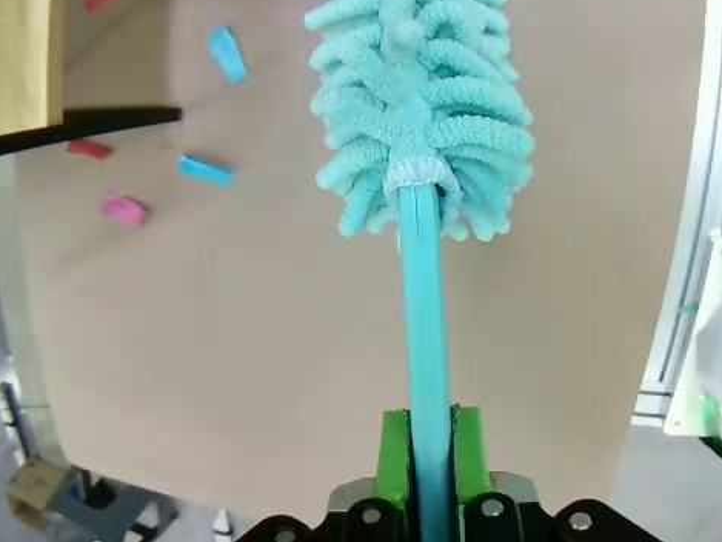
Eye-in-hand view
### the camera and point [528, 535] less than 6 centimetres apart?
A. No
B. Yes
A

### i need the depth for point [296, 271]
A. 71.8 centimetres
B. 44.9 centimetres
B

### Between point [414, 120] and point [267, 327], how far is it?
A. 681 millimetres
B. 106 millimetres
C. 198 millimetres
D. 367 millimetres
D

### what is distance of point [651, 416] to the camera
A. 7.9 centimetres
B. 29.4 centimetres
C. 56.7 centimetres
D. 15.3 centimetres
C

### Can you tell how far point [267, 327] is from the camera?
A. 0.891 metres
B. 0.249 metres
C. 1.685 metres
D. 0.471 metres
D

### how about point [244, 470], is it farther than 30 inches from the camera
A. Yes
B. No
B

